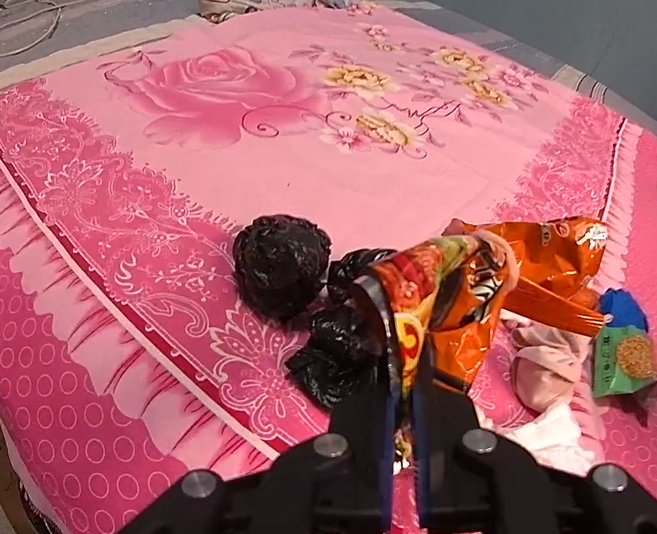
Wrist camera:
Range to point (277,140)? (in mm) Approx. 461mm.
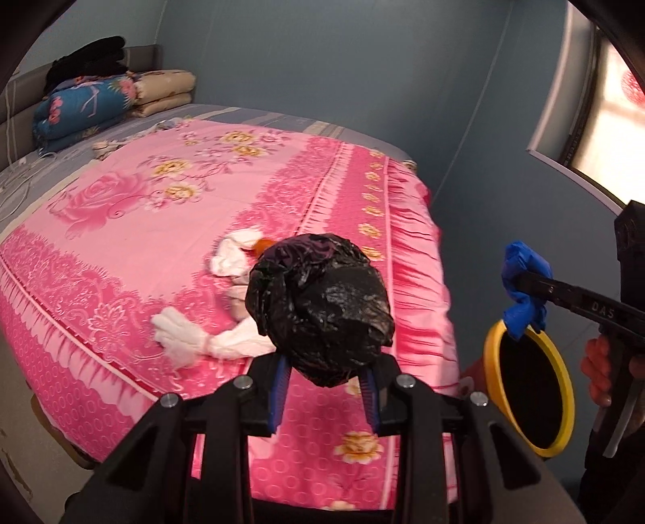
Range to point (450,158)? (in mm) Approx. 1433mm.
